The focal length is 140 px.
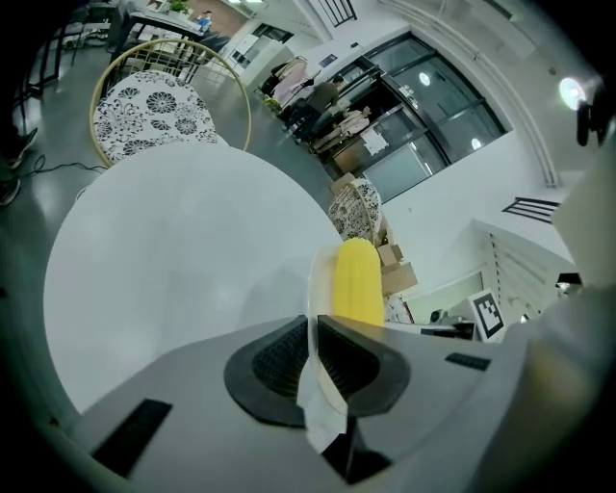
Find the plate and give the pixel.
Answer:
(317, 288)

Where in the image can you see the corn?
(358, 282)

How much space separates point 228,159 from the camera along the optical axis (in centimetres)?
20.1

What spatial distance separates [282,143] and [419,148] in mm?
2898

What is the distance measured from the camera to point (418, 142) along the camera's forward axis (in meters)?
2.35

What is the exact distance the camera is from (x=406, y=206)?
265.5cm

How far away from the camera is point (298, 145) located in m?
2.80

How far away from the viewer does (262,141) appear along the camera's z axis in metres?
1.96

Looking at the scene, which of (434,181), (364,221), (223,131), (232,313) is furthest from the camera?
(434,181)

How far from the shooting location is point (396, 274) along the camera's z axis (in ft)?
10.16

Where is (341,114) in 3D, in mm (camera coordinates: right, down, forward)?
(739, -3151, 2727)

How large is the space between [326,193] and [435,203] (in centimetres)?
225.3

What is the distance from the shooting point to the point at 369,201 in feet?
2.00

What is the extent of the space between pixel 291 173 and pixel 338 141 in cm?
183.9

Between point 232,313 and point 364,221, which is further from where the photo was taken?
point 364,221

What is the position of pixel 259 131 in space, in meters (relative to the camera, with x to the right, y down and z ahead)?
(-0.854, -1.938, 2.010)

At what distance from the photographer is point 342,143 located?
2.98m

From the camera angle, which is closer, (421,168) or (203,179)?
(203,179)

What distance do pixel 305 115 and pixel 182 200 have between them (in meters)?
4.28
